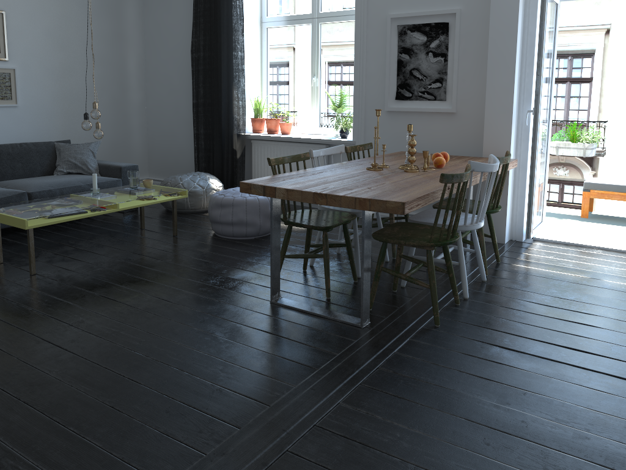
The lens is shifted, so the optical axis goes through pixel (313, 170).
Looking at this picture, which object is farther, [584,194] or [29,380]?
[584,194]

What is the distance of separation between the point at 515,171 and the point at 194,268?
8.96ft

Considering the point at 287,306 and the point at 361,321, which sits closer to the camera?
the point at 361,321

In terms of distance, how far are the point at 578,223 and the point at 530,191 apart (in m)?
1.23

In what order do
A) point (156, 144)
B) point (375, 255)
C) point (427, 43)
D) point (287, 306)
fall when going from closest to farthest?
point (287, 306)
point (375, 255)
point (427, 43)
point (156, 144)

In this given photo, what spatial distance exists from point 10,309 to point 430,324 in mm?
2332

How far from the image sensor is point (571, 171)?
11939 millimetres

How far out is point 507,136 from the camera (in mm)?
4367

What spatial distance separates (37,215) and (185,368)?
28.5 feet

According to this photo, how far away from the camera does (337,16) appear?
5872mm

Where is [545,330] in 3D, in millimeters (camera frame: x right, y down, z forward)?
(1218, 837, 2818)

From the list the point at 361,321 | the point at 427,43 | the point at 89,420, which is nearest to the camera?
the point at 89,420

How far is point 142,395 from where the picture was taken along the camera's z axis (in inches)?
85.7

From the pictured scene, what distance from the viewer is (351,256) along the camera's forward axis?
3.49 m

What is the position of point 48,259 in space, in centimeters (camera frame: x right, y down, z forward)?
(-194, 65, 395)

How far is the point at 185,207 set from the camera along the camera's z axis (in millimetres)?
5492

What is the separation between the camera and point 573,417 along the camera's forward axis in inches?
80.8

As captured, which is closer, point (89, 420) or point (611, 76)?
point (89, 420)

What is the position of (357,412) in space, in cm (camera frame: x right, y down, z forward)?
(17, 93, 207)

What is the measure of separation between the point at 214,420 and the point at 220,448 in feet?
0.57

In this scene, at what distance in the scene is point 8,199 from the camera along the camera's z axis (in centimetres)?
450

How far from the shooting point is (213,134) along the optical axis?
6.25 meters

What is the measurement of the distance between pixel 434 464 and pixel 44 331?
79.3 inches
